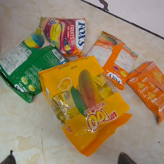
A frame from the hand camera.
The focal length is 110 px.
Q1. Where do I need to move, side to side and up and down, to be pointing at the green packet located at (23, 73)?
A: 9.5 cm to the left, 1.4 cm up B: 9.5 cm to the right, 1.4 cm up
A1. A

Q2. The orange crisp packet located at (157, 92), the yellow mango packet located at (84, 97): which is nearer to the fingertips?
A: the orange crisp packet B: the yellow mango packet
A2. B

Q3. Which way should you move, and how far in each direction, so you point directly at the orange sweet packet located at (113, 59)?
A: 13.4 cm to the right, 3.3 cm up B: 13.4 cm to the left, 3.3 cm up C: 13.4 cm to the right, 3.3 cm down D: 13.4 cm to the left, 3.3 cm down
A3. A

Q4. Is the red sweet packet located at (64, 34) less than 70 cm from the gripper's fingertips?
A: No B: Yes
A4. B

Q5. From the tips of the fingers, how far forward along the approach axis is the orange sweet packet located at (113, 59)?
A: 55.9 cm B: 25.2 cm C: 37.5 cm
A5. B

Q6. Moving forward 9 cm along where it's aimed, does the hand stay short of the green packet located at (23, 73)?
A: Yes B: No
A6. A

